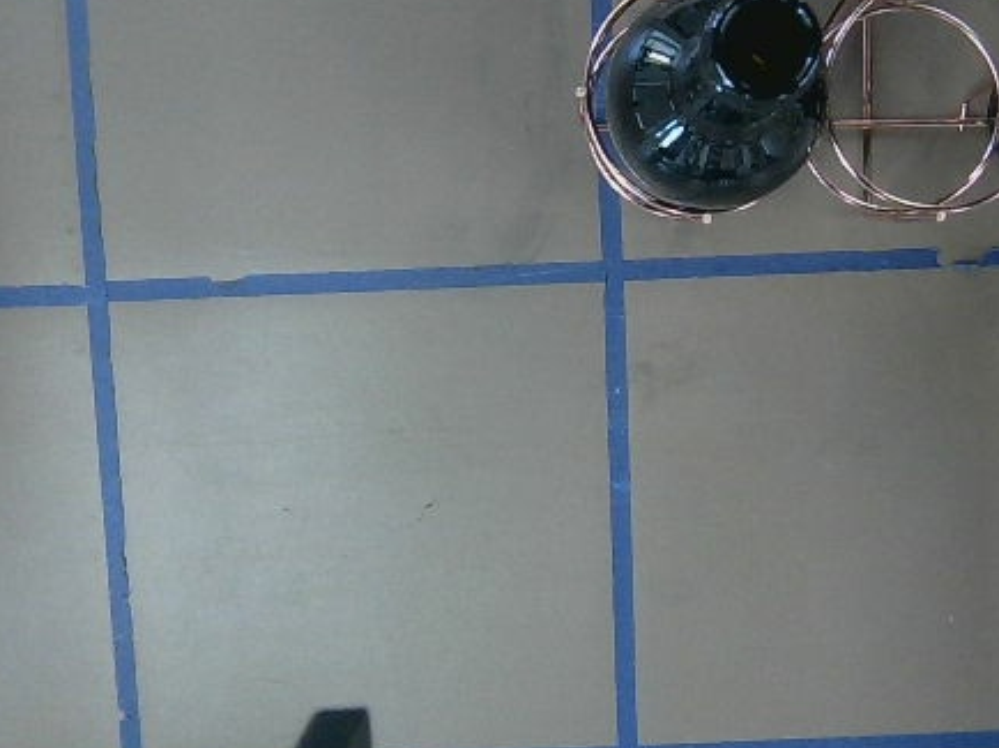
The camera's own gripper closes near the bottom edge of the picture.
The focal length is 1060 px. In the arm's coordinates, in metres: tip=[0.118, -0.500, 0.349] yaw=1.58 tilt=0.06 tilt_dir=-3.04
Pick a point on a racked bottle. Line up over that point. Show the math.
Racked bottle: at (714, 90)
Going straight down, the gripper lands at: (643, 428)
Offset right in the picture ~ 0.013 m
Offset up in the picture ~ 0.113 m
Picture right, in the arm's axes = (cos(yaw), sin(yaw)) = (cos(1.58), sin(1.58)) = (-0.009, 1.000)
Picture up, in the arm's axes = (-sin(yaw), cos(yaw)) = (-1.000, -0.009)
Move = offset right * picture right + offset up * picture up = 0.013 * (-0.009, 1.000) + 0.113 * (-1.000, -0.009) = (-0.113, 0.012) m
New position = tip + move = (0.118, -0.500) + (-0.113, 0.012) = (0.005, -0.488) m
Length of the move = sqrt((-0.113)**2 + 0.012**2) = 0.114 m
Lined up already (within 0.02 m)? 0.114 >= 0.02, so no
